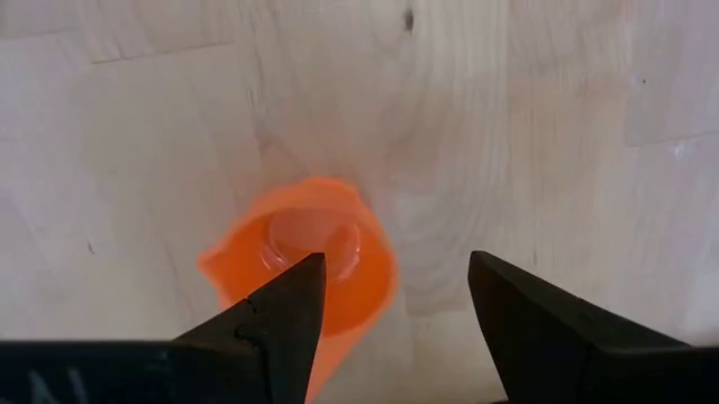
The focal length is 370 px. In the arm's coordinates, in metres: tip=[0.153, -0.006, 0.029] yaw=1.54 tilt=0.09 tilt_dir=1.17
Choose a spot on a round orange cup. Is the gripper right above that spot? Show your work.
Round orange cup: pixel (357, 294)
Spot straight below the gripper: (382, 210)
Offset right in the image: about -0.011 m
Offset up in the image: about -0.025 m
Image right, in the arm's axes = (cos(yaw), sin(yaw)) = (cos(1.54), sin(1.54)) = (0.031, 1.000)
Image up, in the arm's axes = (-sin(yaw), cos(yaw)) = (-1.000, 0.031)
Move = offset right * image right + offset up * image up = -0.011 * (0.031, 1.000) + (-0.025) * (-1.000, 0.031) = (0.025, -0.012) m
Target = tip + move = (0.153, -0.006) + (0.025, -0.012) = (0.178, -0.018) m
Distance to move = sqrt(0.025^2 + (-0.012)^2) = 0.028 m
Lined up (within 0.02 m)? 0.028 >= 0.02, so no
